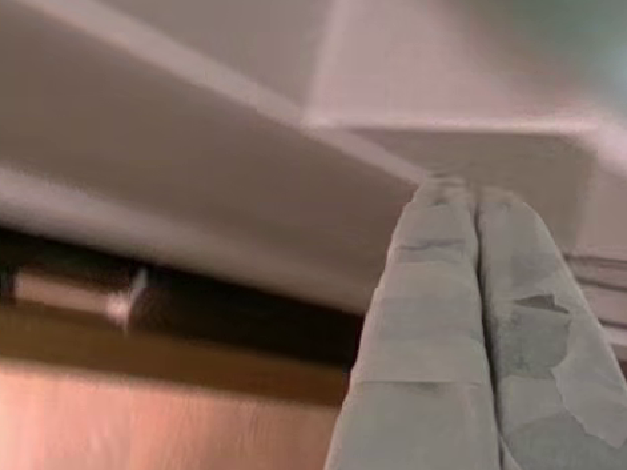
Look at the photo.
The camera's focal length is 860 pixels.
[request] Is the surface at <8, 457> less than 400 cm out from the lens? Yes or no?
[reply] yes
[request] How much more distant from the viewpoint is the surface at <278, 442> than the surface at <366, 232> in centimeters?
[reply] That's about 55 cm.
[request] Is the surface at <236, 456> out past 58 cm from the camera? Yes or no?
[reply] yes
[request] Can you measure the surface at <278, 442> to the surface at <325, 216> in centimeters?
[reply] Straight line: 66 cm.
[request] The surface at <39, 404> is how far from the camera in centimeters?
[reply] Roughly 170 cm.
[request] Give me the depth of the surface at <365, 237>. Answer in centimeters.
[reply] Close to 69 cm.
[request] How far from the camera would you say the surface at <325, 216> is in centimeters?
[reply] It's roughly 66 cm from the lens.
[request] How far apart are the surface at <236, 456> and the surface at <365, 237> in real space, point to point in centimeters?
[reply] 71 cm
